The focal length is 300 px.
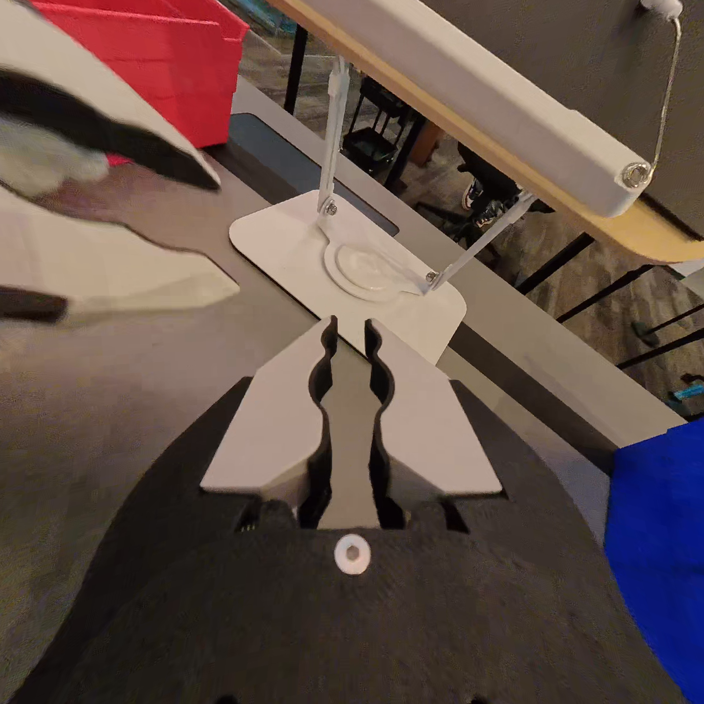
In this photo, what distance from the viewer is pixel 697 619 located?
6.40 inches

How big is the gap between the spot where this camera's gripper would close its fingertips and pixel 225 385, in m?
0.103

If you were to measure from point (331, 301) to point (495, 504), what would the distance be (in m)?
0.224

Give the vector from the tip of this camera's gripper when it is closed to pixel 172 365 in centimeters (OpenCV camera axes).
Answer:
(-11.7, 2.4, 3.9)

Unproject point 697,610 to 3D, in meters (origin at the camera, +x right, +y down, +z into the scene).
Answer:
(0.194, 0.145, 0.166)

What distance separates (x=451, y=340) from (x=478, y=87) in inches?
8.10

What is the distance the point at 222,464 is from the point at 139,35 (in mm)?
303

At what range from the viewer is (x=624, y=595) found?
20.3 cm

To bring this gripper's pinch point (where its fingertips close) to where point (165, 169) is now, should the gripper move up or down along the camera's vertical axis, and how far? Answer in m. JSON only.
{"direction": "up", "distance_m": 0.054}

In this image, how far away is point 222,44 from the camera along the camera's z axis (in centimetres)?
25.2

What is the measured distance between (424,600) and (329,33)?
234 mm

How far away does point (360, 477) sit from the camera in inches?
7.83

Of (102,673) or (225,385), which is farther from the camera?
(225,385)

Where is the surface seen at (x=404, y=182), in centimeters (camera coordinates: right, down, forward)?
(37.3, -120.8, 210.8)

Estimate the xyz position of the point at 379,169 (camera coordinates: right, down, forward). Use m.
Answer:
(0.195, -1.290, 2.085)

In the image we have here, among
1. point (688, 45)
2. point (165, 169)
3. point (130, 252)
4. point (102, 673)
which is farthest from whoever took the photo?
point (688, 45)

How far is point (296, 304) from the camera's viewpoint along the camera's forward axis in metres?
0.255

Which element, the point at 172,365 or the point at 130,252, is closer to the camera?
the point at 130,252

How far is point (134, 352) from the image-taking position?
0.613ft

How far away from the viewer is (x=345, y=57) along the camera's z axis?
0.533 ft

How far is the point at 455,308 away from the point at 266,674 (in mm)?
330

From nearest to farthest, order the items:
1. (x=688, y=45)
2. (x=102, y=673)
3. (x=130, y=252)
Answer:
(x=102, y=673) < (x=130, y=252) < (x=688, y=45)

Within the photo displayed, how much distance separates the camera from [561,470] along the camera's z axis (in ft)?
0.880

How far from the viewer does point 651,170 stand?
0.438 feet

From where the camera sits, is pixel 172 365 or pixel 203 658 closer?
pixel 203 658

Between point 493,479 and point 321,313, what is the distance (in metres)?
0.206

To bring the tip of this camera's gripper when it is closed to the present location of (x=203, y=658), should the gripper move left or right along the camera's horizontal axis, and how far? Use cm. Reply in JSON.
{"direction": "left", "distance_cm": 2.0}
